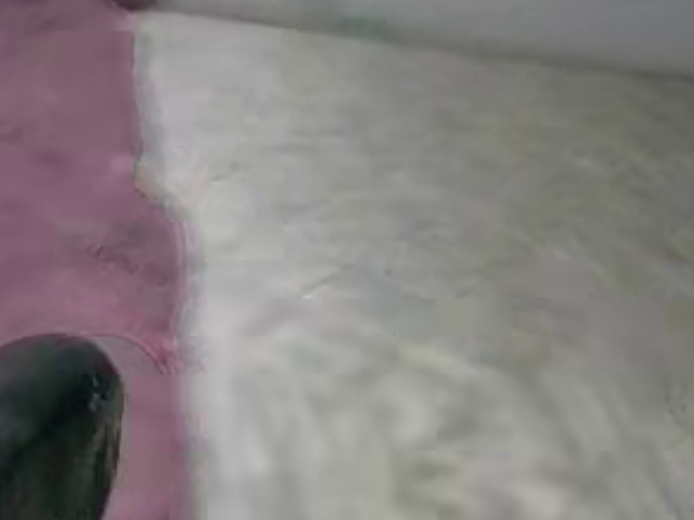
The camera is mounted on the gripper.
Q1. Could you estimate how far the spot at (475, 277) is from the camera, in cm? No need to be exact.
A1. about 89 cm

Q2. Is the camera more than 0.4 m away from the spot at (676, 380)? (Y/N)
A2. Y

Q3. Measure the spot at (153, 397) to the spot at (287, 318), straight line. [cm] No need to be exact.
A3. about 17 cm

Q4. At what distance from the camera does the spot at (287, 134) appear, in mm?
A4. about 1082 mm

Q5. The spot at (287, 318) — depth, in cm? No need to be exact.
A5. about 78 cm

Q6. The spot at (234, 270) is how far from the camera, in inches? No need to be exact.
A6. about 32 in

